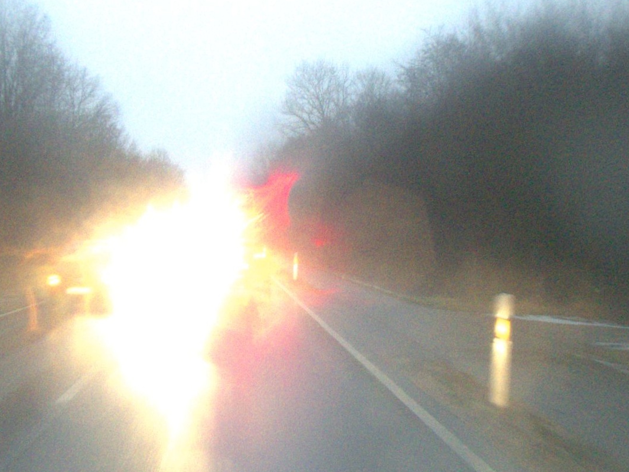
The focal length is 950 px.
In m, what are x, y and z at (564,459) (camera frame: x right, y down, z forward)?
(1.88, 1.61, 7.31)

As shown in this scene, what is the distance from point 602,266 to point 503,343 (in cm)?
2139

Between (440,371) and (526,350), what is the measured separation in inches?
110

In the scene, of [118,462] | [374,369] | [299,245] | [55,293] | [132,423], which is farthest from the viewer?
[299,245]

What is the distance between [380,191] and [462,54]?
25737 mm

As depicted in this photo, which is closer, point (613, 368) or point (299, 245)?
point (613, 368)

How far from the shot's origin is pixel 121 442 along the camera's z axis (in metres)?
7.16

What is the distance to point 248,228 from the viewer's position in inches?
957

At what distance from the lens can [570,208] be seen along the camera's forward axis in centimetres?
3002

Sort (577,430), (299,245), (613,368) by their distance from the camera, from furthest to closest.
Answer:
1. (299,245)
2. (613,368)
3. (577,430)

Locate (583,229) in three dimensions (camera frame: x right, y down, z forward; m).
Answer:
(8.25, -0.19, 29.87)

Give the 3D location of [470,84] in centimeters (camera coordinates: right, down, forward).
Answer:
(506, -471, 3140)

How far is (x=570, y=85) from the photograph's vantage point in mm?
27928

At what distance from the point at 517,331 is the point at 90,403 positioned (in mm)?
4286

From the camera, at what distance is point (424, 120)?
4015 cm

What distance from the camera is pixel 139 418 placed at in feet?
26.6

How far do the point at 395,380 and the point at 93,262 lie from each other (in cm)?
1263

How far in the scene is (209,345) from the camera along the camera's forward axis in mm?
23972

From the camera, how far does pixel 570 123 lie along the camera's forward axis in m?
29.4

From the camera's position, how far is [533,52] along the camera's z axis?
87.9 feet

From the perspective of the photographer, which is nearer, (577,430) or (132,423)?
(132,423)

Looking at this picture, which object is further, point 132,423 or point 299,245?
point 299,245

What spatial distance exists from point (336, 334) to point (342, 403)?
7.16 metres
